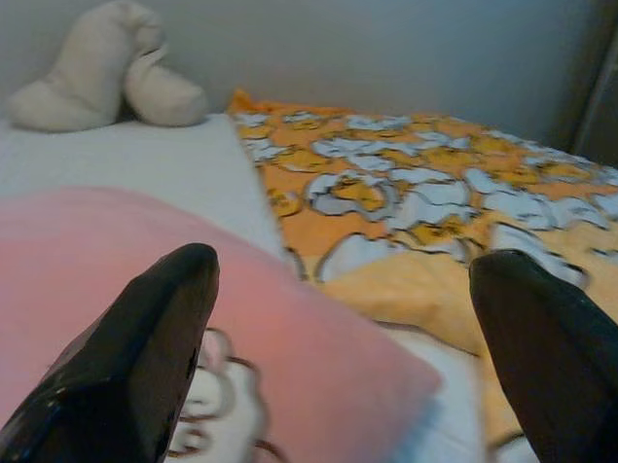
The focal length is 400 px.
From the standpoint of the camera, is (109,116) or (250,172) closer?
(250,172)

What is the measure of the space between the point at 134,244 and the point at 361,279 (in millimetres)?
236

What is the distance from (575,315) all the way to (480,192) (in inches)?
27.68

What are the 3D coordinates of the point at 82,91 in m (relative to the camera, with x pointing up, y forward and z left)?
(0.349, 0.993, 0.568)

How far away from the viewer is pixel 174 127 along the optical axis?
106.0cm

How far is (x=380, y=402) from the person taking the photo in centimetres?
22.0

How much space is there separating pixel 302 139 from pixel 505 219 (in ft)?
2.017

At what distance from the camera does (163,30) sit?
1050mm

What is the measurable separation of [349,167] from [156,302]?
2.474 feet

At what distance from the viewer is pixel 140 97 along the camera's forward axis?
1033 millimetres

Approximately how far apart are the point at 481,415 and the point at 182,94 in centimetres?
100.6

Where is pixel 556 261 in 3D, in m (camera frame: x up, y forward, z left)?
(-0.031, 0.412, -0.258)

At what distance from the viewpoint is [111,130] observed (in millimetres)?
1013

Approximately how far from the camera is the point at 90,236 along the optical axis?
10.55 inches

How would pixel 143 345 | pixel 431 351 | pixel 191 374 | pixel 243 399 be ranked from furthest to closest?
1. pixel 431 351
2. pixel 243 399
3. pixel 191 374
4. pixel 143 345

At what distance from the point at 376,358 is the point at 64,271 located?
0.190m

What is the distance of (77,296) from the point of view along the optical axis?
0.701 ft

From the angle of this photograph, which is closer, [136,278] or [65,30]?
[136,278]

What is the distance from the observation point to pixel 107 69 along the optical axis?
0.998 metres

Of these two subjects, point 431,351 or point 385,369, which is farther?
point 431,351

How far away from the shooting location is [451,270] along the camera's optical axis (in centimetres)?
42.6

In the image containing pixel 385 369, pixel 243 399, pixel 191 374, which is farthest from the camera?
pixel 385 369

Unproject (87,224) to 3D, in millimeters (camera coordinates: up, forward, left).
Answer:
(5, 284, 159)
